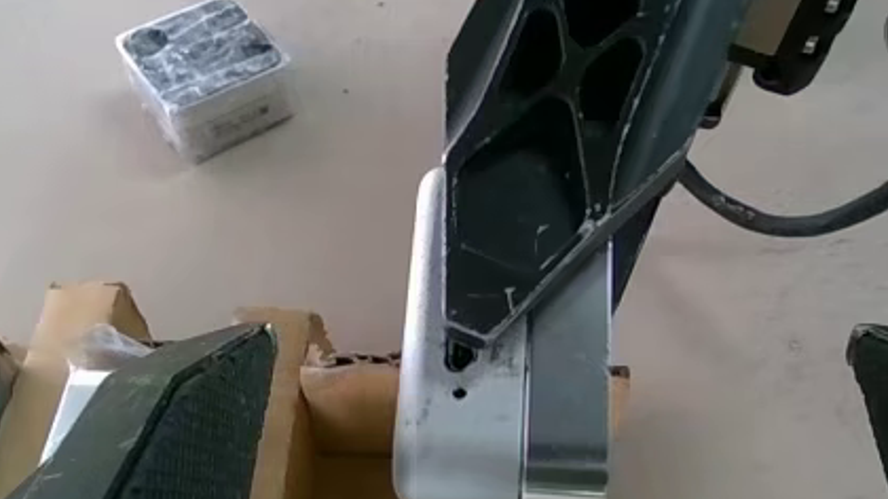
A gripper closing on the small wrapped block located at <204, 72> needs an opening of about 4 cm.
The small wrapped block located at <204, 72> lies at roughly 25 cm from the camera.
